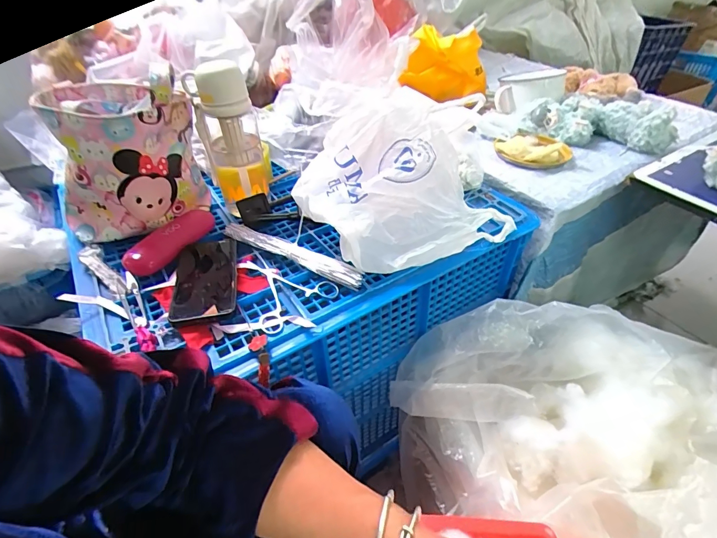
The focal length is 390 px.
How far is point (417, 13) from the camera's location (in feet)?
3.436

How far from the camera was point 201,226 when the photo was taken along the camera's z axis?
1.941ft

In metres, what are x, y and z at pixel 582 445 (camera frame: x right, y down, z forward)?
(0.290, 0.228, 0.500)

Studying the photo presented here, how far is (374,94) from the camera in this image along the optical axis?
56.0cm

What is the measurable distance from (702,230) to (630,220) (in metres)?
0.480

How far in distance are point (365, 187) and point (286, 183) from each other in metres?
0.268

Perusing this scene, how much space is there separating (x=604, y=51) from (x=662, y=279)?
0.802 m

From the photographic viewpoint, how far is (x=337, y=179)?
1.811 feet

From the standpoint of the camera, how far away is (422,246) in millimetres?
527

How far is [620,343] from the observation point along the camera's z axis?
561 mm

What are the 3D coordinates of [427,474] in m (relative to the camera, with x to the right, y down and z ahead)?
(0.096, 0.286, 0.536)

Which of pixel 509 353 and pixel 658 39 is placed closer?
pixel 509 353

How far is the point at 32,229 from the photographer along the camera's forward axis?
75.8 centimetres

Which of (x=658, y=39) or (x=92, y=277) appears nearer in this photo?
(x=92, y=277)

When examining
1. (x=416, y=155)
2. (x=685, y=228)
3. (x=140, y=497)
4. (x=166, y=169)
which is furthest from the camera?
(x=685, y=228)

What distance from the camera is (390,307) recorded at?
21.29 inches

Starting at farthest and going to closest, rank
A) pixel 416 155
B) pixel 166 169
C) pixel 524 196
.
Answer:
pixel 524 196 > pixel 166 169 > pixel 416 155

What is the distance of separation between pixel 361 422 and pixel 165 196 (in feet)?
1.640

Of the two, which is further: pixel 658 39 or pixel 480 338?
pixel 658 39

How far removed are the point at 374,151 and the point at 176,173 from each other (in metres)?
0.302

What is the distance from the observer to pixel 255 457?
0.296 metres

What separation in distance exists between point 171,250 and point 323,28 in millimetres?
769

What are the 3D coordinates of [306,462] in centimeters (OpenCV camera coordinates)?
(-4.1, 15.0, 29.9)
